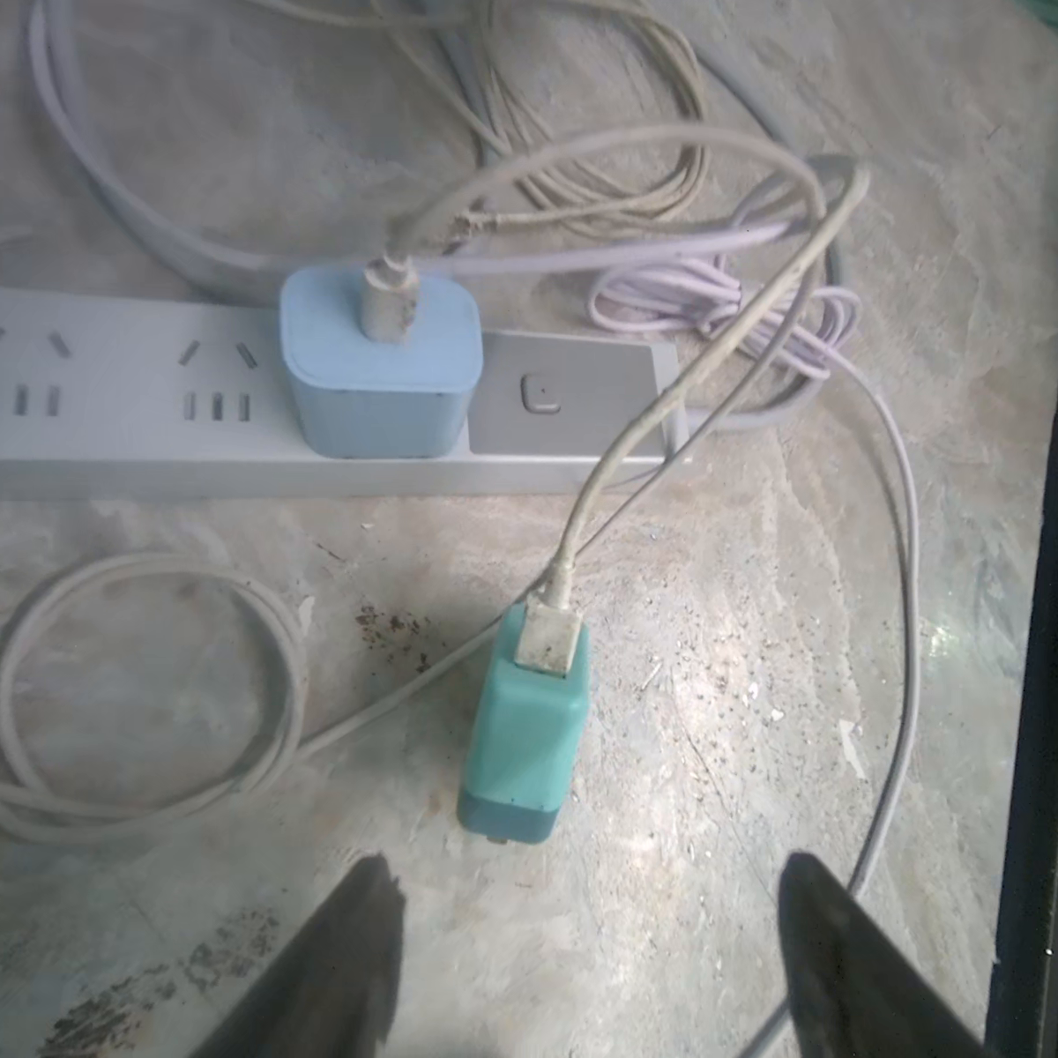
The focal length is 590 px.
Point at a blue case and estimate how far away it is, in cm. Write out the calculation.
Position in the image: (381, 394)
Edges: (284, 361), (482, 361)
Apparent span = 482 − 284 = 198 px
Real span ≈ 4.4 cm
Distance = focal length × real span / apparent span = 590 × 4.4 / 198 = 13.1 cm
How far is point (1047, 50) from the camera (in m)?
0.398
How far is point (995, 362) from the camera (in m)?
0.310
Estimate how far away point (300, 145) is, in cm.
21.5
